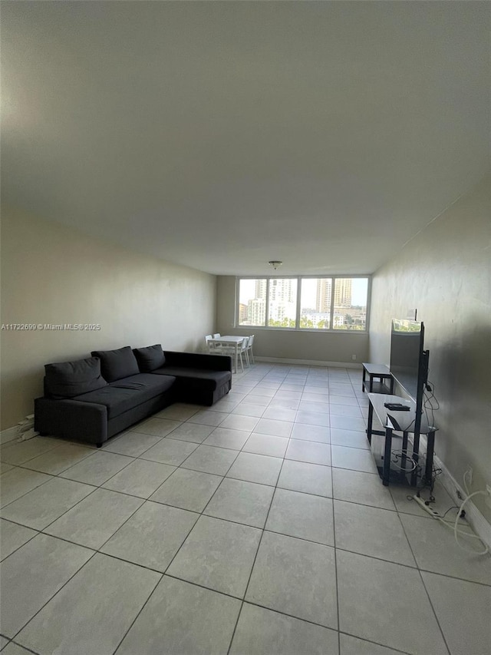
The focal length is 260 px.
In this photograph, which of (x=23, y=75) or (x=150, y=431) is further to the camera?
(x=150, y=431)

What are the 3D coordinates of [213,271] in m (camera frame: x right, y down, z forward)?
(-0.83, -1.46, 6.80)

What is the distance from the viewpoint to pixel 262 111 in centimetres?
126

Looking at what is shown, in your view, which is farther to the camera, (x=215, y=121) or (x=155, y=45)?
(x=215, y=121)

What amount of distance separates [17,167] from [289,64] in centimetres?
198

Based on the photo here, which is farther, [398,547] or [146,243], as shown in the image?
[146,243]

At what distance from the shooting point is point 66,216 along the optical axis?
113 inches

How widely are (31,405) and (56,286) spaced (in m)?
1.39

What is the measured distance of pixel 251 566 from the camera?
1.46 m

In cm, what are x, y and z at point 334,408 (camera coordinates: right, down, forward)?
(136, 122, 396)

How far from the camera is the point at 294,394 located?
4.62 m

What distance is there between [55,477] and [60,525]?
62 cm

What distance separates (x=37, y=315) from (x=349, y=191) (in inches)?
134

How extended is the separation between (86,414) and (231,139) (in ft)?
9.01

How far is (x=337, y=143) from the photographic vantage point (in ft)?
4.87

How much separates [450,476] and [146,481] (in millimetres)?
2462

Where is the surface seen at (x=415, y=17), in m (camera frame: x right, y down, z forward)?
(0.55, -1.00, 0.84)

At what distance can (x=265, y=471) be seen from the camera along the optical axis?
92.2 inches

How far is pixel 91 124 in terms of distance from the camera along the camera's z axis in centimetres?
138

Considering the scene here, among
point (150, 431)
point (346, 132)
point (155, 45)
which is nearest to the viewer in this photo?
point (155, 45)

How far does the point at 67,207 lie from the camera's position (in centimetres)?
262

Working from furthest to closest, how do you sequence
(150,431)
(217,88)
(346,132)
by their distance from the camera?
(150,431) → (346,132) → (217,88)

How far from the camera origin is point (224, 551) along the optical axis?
1549 millimetres
